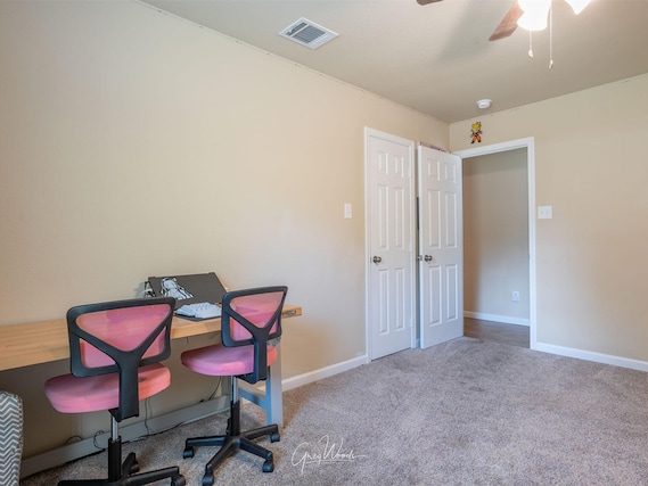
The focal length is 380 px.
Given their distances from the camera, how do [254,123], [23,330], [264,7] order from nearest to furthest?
[23,330], [264,7], [254,123]

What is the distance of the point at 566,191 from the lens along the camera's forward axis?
11.5ft

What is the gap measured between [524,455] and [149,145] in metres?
2.59

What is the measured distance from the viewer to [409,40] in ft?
8.19

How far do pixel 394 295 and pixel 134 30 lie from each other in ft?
9.33

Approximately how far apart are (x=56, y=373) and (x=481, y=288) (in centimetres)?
483

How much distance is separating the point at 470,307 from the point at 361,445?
3838mm

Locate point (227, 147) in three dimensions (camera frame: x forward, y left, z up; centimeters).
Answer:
(250, 63, 62)

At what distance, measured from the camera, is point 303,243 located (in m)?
2.92

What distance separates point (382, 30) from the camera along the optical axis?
2.39m

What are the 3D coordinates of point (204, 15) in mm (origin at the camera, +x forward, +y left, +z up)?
(2265, 706, 1348)

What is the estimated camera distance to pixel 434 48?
8.53 ft

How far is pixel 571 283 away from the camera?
3.50 m

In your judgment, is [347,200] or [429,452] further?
[347,200]

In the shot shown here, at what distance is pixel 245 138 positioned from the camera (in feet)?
8.47

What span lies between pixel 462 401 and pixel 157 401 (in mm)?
1939

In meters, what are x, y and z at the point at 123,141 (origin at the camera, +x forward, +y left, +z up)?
(2.09, 1.09, 0.55)

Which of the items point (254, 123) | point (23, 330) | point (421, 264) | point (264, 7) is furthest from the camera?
point (421, 264)

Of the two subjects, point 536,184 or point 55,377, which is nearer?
point 55,377

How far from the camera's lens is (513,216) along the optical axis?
16.1 feet

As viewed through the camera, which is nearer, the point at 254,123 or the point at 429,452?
the point at 429,452

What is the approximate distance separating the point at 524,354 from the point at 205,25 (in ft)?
12.3

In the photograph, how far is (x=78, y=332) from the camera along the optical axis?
4.52 ft
